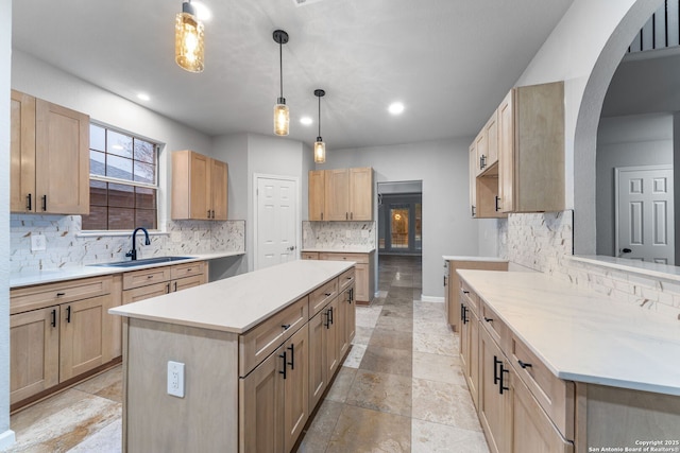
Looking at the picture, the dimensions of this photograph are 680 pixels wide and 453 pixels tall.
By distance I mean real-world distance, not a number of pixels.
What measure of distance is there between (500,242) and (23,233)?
4.95 metres

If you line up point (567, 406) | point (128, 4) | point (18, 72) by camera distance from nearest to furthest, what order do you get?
point (567, 406) → point (128, 4) → point (18, 72)

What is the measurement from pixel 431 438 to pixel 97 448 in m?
2.00

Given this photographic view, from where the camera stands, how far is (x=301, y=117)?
3.62 meters

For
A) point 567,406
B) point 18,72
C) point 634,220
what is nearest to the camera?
point 567,406

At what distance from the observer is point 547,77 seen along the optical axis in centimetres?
207

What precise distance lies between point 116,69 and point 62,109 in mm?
629

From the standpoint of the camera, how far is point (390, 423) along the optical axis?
174 centimetres

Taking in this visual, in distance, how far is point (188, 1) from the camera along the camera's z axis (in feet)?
3.77

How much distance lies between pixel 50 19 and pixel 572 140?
3.79m

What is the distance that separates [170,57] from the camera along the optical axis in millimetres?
2385

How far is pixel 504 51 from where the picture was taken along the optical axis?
223 cm

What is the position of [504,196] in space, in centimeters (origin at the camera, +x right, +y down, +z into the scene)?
(125, -23, 199)

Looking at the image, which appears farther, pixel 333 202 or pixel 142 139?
pixel 333 202

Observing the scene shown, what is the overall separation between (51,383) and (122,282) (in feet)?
2.73

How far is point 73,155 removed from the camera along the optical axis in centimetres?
237

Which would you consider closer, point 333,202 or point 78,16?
point 78,16

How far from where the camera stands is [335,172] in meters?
4.73

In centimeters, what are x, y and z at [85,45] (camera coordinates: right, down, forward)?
(-214, -153, 221)

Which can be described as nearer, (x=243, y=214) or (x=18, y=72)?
(x=18, y=72)

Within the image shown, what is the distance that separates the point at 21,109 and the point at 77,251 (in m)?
1.35

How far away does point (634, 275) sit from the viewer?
1.26 meters

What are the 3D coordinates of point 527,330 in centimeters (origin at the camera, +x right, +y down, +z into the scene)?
(73, 40, 101)
